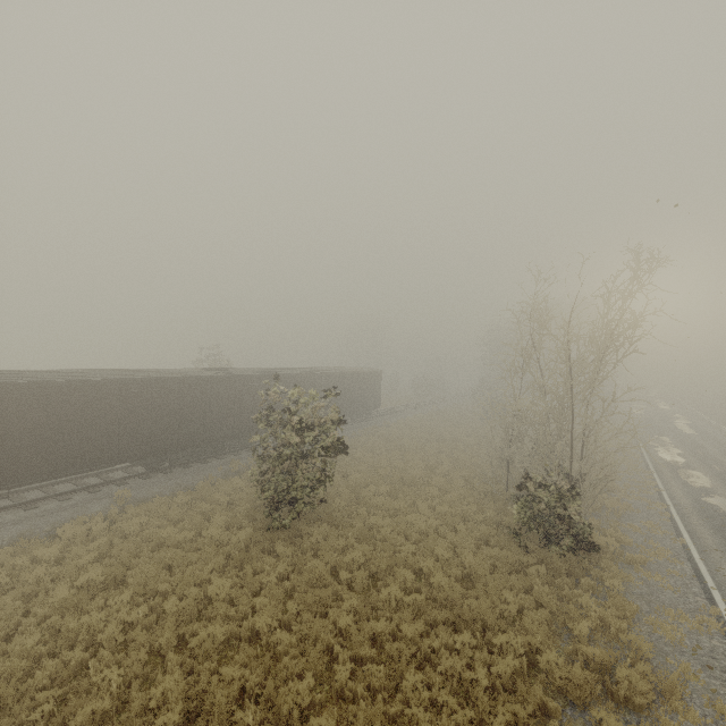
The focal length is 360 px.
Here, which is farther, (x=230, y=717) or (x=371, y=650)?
(x=371, y=650)

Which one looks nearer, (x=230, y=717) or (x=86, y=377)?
(x=230, y=717)

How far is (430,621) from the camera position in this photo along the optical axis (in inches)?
363

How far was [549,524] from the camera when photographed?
12633mm

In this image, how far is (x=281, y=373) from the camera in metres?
23.2

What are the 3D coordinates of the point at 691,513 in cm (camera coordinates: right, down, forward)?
(1493, 683, 1650)

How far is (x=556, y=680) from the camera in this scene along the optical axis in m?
7.37

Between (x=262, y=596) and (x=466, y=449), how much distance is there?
19.4 meters

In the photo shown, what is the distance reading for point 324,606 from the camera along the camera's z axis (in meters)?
9.47

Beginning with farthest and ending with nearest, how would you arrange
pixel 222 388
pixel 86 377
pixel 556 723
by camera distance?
pixel 222 388 → pixel 86 377 → pixel 556 723

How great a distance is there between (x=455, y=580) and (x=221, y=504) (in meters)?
9.92

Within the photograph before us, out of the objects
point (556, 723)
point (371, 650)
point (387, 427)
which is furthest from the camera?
point (387, 427)

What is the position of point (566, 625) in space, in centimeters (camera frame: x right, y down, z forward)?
(525, 677, 935)

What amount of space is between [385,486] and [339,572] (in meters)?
7.47

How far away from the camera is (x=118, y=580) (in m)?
10.2

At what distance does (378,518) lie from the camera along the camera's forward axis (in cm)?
1427

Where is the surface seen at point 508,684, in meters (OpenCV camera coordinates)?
(3.00, 6.61, 7.46)

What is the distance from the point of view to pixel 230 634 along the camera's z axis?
864 centimetres

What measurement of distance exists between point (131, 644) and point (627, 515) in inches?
752

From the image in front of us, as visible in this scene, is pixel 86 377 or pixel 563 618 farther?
pixel 86 377

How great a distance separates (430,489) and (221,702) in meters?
12.5
